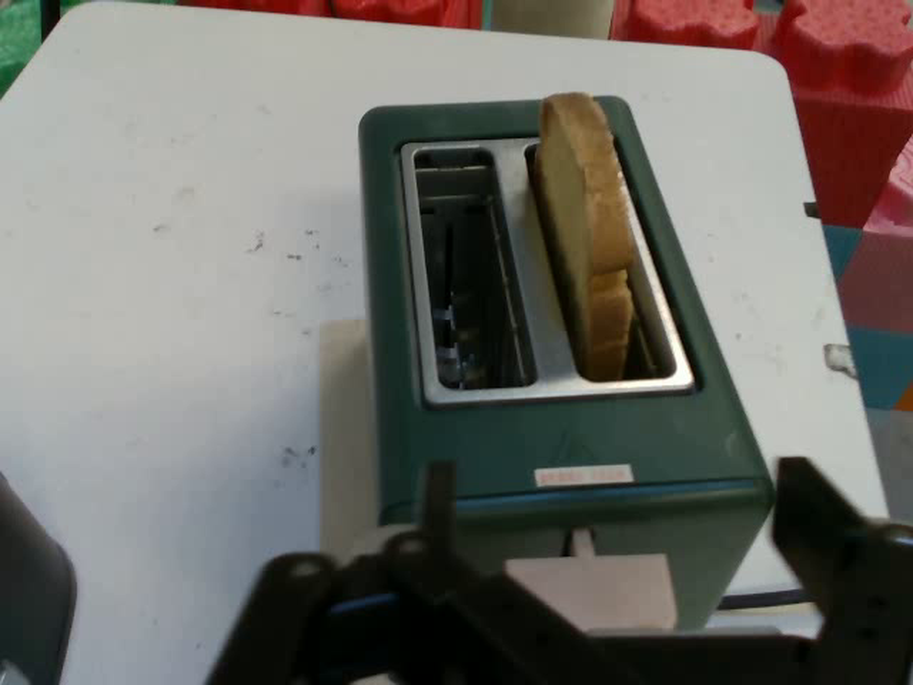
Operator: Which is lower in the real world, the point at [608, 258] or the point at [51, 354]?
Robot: the point at [51, 354]
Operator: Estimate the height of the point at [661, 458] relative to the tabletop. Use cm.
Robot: about 17.0 cm
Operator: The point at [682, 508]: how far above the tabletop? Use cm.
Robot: about 16.5 cm
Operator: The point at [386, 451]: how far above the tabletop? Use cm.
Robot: about 16.7 cm
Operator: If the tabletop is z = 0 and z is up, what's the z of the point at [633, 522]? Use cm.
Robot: about 16.0 cm
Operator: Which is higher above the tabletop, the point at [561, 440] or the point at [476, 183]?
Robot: the point at [561, 440]
